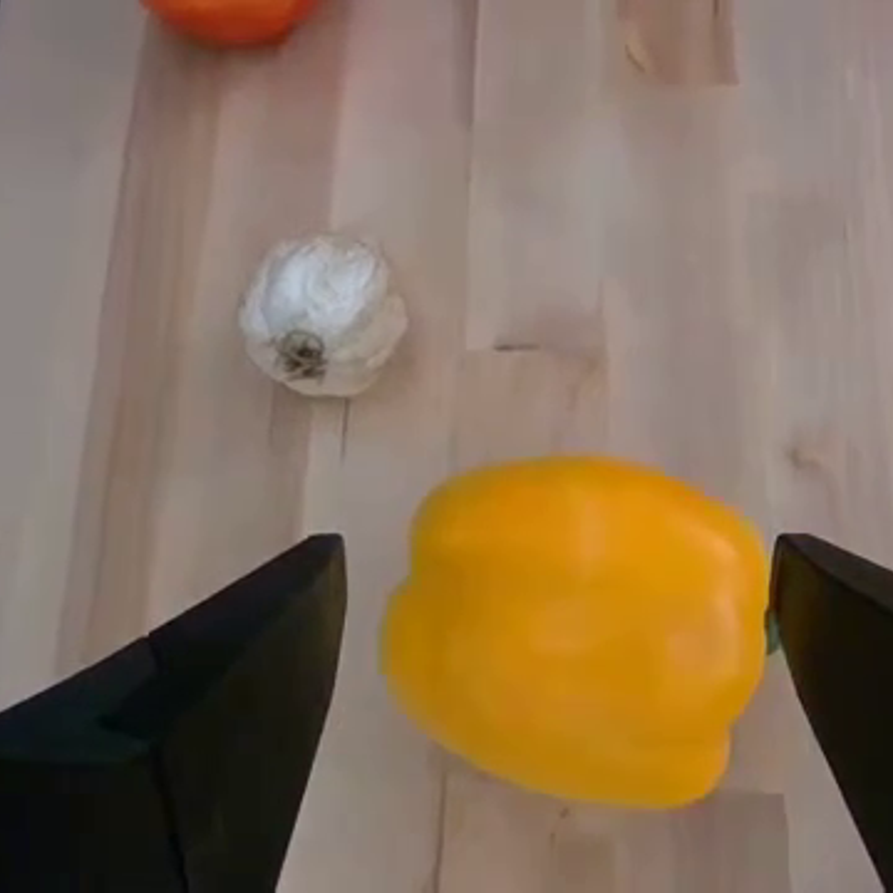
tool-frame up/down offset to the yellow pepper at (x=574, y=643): Down: 3.5 cm.
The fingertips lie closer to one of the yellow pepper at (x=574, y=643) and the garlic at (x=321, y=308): the yellow pepper.
